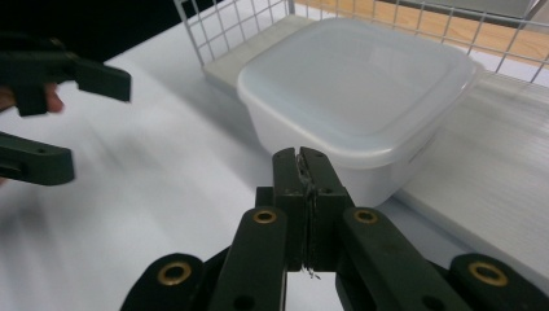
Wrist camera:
Of the point at <174, 99> and the point at <427, 165>, the camera is closer to the point at <427, 165>.
The distance between the lens and the point at <301, 171> is 10 centimetres.
The range from the camera to the point at <123, 115> is 33 centimetres.
The range from the camera to the point at <455, 140> is 20 centimetres.
